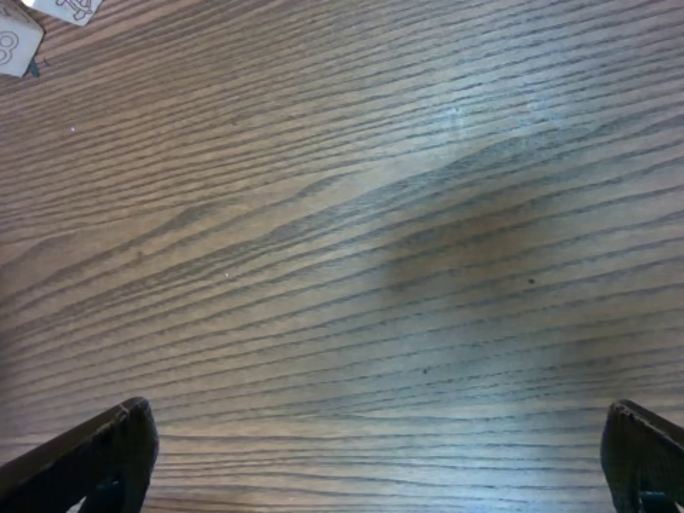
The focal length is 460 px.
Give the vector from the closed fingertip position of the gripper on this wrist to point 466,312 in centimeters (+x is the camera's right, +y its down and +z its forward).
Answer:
(5.1, -0.8, 11.6)

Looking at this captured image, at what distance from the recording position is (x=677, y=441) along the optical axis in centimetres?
7.0

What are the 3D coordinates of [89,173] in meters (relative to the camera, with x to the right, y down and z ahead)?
(-0.137, -0.045, 0.260)

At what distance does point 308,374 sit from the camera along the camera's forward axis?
0.241 metres

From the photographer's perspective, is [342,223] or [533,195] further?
[342,223]

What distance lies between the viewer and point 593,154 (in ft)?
0.600

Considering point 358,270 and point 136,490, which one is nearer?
point 136,490

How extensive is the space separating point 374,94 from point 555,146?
81 millimetres

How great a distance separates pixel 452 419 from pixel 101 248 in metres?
0.209

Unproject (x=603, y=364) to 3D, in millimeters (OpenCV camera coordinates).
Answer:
(116, 48, 195)

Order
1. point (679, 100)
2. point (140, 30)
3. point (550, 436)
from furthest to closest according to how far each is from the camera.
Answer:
point (140, 30), point (550, 436), point (679, 100)

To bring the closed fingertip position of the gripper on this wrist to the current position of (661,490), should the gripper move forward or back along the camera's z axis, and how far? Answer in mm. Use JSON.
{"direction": "back", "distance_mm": 21}

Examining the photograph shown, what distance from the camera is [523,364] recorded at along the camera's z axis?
20.6cm

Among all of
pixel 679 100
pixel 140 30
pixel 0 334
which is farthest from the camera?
pixel 0 334

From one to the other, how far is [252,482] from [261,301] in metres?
0.107

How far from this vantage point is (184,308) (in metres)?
0.257

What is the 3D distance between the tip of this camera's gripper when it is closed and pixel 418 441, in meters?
0.150

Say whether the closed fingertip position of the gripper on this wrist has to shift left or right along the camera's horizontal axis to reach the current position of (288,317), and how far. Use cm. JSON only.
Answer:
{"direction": "left", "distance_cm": 3.4}

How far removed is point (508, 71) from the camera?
0.188 meters

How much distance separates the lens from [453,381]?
0.218 m

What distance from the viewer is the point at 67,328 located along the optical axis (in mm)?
284

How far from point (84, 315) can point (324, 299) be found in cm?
14.9

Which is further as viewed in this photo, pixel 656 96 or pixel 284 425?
pixel 284 425

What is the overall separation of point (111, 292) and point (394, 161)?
0.176 m

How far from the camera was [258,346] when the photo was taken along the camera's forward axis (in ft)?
0.810

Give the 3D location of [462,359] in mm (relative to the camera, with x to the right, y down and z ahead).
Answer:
(57, 49, 215)

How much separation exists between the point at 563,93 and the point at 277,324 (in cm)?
17.1
